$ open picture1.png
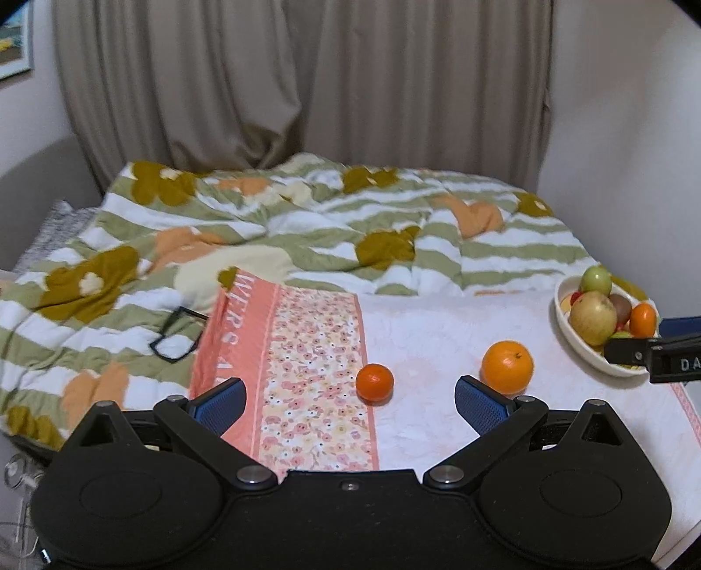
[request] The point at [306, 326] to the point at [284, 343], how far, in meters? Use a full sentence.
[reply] From the point at [306, 326] to the point at [284, 343] it is 0.035 meters.
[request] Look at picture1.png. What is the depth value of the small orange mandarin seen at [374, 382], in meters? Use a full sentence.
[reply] From where the picture was taken, the small orange mandarin seen at [374, 382] is about 0.303 meters away.
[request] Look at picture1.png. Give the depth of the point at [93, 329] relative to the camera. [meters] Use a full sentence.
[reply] Seen from the camera, the point at [93, 329] lies at a depth of 0.607 meters.
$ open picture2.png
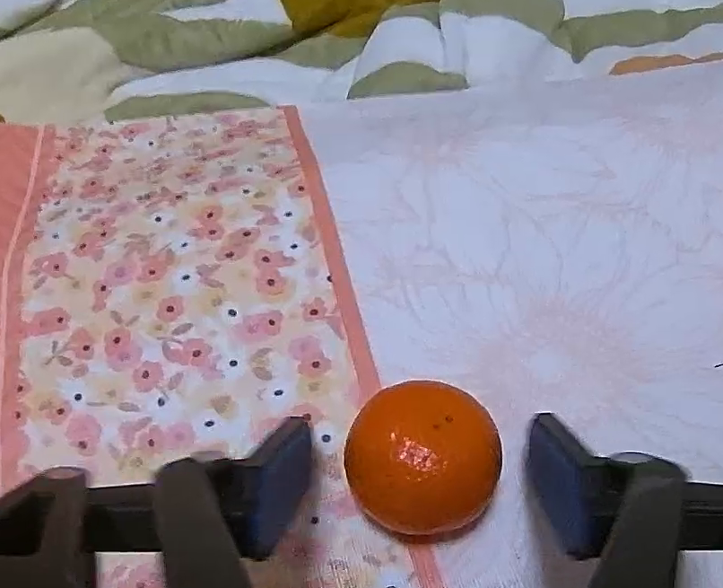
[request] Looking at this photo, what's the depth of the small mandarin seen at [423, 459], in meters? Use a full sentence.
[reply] The depth at the small mandarin seen at [423, 459] is 0.144 meters.
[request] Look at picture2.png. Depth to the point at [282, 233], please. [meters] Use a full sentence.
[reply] The camera sees the point at [282, 233] at a depth of 0.214 meters.
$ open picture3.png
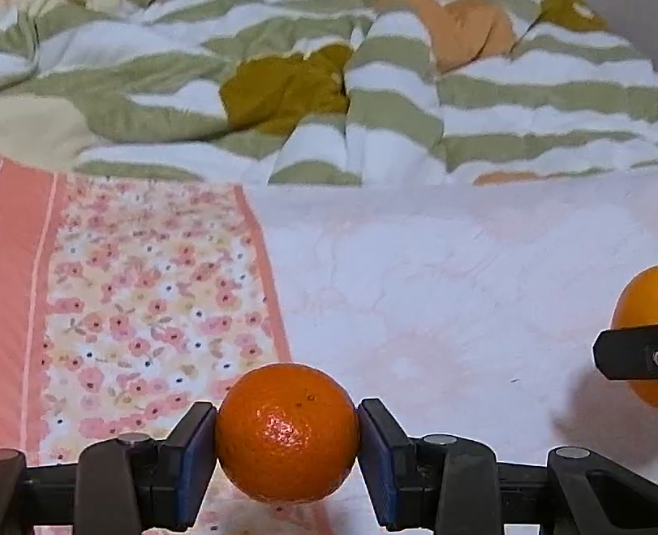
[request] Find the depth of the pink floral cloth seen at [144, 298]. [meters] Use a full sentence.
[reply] The distance between the lens and the pink floral cloth seen at [144, 298] is 0.271 meters.
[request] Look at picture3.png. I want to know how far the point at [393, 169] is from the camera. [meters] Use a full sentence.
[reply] From the look of it, the point at [393, 169] is 0.601 meters from the camera.
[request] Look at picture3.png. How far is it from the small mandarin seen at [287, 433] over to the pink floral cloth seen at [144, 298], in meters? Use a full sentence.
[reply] The real-world distance between the small mandarin seen at [287, 433] and the pink floral cloth seen at [144, 298] is approximately 0.161 meters.
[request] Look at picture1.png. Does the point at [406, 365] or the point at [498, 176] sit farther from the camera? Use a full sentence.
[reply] From the camera's viewpoint, the farther of the point at [406, 365] and the point at [498, 176] is the point at [498, 176].
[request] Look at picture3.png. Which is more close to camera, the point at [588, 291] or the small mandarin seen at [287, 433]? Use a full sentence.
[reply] Looking at the point at [588, 291] and the small mandarin seen at [287, 433], the camera sits closer to the small mandarin seen at [287, 433].
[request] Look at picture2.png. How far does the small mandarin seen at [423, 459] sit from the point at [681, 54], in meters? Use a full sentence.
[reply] Measured in 3D, the distance from the point at [681, 54] to the small mandarin seen at [423, 459] is 0.510 meters.
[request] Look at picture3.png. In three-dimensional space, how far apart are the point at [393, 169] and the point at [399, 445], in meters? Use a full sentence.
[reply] The vector from the point at [393, 169] to the point at [399, 445] has a length of 0.505 meters.
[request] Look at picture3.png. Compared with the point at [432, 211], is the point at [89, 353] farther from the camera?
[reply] no
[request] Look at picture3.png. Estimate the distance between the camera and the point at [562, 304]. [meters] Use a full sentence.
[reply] The point at [562, 304] appears at a camera distance of 0.304 meters.
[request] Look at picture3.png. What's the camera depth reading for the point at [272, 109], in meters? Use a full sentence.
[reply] From the look of it, the point at [272, 109] is 0.679 meters from the camera.
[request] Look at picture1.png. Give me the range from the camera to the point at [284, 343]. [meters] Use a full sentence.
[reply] Measured from the camera, the point at [284, 343] is 0.370 meters away.
